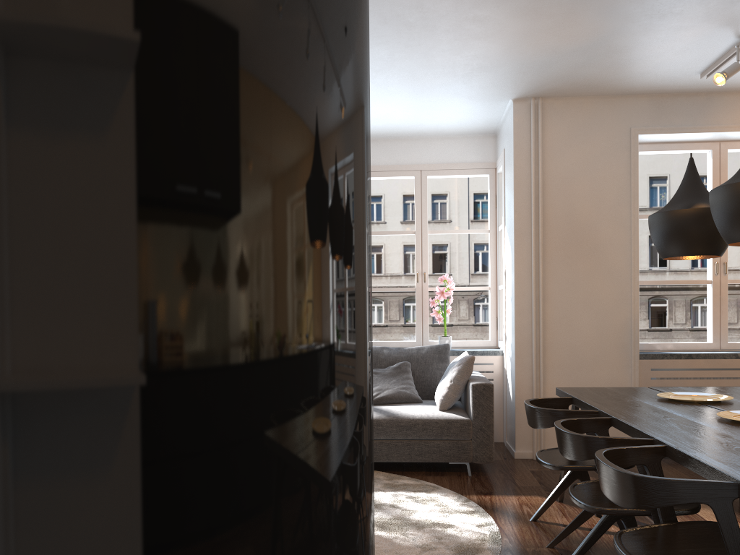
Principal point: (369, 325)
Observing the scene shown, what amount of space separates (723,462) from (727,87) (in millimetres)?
3875

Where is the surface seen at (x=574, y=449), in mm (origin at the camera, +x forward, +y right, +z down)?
(2462, 787, 479)

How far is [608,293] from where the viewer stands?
16.2ft

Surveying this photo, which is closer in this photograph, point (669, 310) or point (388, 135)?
point (388, 135)

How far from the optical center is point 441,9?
136 inches

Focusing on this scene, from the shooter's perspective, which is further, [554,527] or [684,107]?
[684,107]

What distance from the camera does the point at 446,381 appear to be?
186 inches

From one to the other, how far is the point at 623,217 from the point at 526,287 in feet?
2.97

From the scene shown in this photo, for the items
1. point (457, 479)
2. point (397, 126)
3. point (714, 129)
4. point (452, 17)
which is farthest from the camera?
point (397, 126)

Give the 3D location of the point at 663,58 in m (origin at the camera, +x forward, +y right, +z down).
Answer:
(4.17, 1.92, -1.74)

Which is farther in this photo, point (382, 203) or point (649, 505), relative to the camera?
point (382, 203)

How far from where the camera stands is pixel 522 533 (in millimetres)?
3287

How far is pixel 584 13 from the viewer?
11.6 feet

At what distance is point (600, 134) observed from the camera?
4908mm

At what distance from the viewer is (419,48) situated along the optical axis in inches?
156

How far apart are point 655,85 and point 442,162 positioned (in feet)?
6.27

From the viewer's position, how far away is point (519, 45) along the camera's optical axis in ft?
13.0

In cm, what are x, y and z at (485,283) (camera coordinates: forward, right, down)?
(5800, 1046, -380)

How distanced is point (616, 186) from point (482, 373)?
1.89 metres

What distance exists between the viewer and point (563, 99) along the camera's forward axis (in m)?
4.92

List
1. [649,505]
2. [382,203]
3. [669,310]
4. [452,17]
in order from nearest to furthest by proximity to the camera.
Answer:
[649,505] < [452,17] < [669,310] < [382,203]

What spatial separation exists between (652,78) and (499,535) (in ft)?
11.1

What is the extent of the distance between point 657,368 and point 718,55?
2.29 meters
